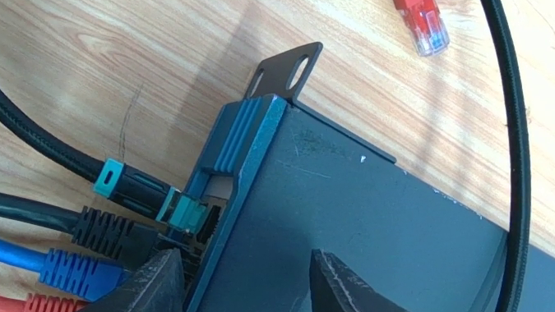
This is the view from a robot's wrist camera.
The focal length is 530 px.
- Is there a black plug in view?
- Yep.
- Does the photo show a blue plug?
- Yep.
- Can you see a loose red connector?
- Yep.
